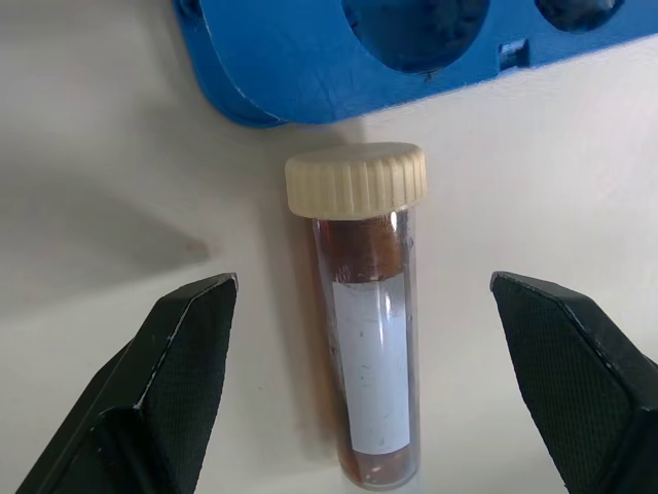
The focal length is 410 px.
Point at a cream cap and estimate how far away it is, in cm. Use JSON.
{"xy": [355, 180], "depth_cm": 9.6}
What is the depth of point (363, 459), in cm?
13.1
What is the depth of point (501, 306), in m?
0.102
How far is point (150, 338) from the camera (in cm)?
6.7
